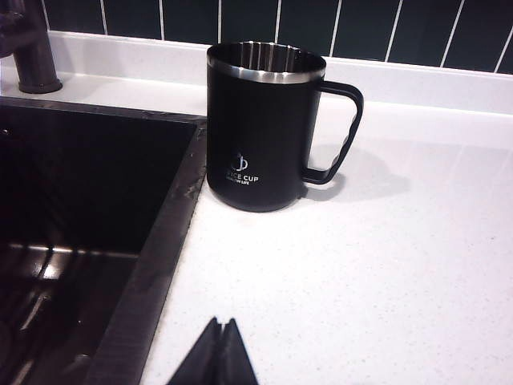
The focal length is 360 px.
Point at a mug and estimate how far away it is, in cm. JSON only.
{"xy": [265, 129], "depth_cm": 24.6}
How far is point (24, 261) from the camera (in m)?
0.47
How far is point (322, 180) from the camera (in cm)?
29.0
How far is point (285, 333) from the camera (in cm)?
19.9
